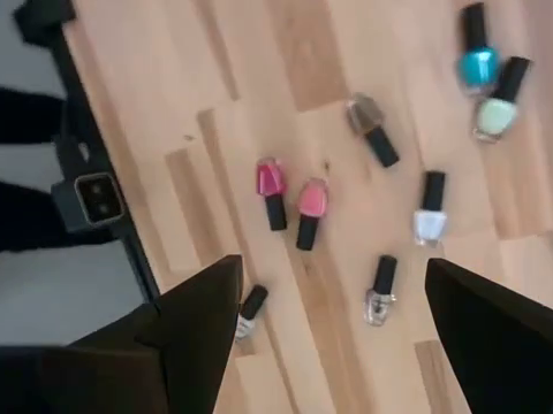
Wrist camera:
Does the black cap at [519, 63] lie within pixel columns 0 to width / 2?
Answer: no
Turned upside down by a half turn, would the image show the black cap at [519, 63] in its right half?
Answer: no
